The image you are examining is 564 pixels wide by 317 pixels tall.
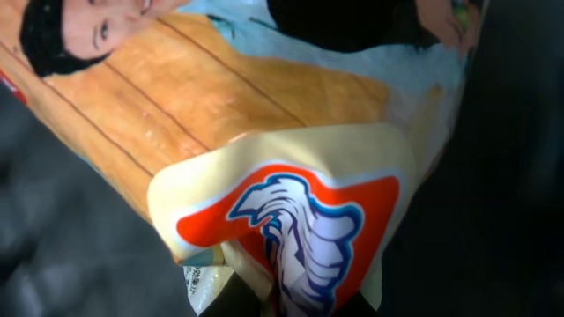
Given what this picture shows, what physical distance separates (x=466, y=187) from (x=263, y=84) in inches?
3.96

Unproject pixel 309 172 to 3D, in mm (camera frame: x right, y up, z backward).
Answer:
(5, -3, -54)

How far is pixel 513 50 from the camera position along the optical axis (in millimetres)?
109

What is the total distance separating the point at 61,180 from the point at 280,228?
107mm

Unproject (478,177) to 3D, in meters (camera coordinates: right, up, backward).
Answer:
(0.077, -0.008, -0.112)

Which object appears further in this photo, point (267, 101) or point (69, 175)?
point (69, 175)

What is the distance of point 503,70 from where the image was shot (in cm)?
11.0

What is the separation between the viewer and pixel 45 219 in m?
0.122

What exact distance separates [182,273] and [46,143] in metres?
0.079

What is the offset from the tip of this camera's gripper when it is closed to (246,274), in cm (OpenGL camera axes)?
(-0.9, 0.5, 2.3)

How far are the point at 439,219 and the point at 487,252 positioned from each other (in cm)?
2.4

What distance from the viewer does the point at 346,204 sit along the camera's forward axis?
2.18 inches

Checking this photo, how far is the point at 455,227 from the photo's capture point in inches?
4.49

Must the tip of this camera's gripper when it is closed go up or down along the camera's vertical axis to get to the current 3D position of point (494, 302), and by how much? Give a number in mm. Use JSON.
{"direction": "down", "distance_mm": 24}

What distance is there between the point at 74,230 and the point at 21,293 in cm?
3.6

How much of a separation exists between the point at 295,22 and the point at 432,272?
0.366 feet

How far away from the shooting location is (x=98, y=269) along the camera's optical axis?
0.124 m

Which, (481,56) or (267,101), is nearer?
(267,101)

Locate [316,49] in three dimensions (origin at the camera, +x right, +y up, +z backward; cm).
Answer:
(0.6, 2.0, -5.3)

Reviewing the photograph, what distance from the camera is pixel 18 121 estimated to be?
0.116m

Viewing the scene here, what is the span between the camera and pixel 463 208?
0.372ft

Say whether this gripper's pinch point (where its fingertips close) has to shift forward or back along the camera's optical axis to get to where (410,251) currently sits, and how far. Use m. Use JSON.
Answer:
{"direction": "forward", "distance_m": 0.020}

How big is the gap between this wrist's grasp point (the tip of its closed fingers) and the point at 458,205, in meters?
0.074

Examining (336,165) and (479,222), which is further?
(479,222)

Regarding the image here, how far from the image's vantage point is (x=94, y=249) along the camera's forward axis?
0.123 meters
